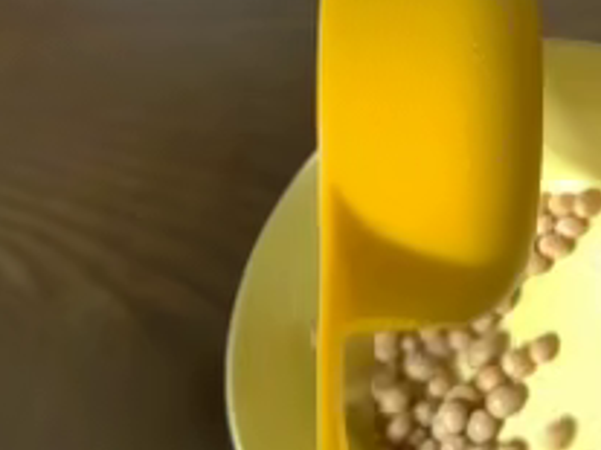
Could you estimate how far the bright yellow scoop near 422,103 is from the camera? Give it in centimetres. 11.4 centimetres
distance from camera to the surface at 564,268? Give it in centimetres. 22.0 centimetres
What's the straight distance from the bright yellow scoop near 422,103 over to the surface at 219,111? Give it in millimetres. 301 millimetres
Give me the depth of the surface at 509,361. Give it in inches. 8.6 inches
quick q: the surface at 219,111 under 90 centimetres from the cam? yes
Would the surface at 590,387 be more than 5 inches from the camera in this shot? yes
